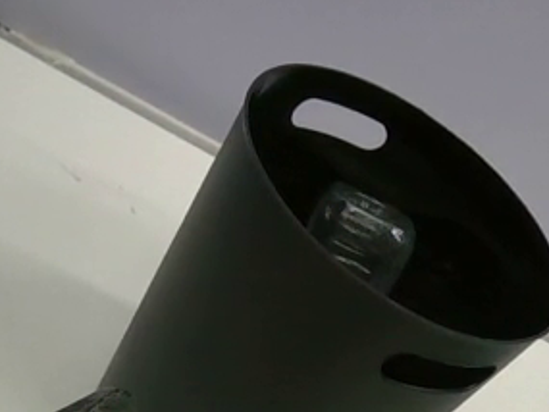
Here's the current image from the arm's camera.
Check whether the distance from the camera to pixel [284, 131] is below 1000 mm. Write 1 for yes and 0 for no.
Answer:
1
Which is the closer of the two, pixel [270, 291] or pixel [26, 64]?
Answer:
Pixel [270, 291].
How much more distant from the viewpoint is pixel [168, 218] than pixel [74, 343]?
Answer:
About 150 mm.
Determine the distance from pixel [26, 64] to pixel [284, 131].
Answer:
About 398 mm.
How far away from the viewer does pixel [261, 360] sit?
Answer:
About 349 mm.
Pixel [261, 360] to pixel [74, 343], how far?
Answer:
About 224 mm.
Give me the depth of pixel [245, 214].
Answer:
About 338 mm.
